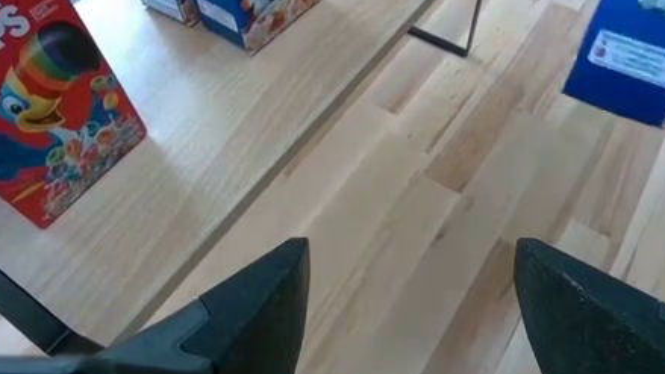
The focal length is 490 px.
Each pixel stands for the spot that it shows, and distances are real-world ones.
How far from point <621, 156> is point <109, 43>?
distance from point <109, 43> to point <621, 156> is roughly 42.4 cm

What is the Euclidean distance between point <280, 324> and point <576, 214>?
The estimated distance from point <576, 214> to point <280, 324> is 38.3 cm.

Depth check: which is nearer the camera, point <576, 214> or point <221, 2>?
Of point <576, 214> and point <221, 2>, the shallower in depth is point <221, 2>.

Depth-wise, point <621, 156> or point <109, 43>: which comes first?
Point <621, 156> and point <109, 43> differ in depth, and the closer of them is point <109, 43>.

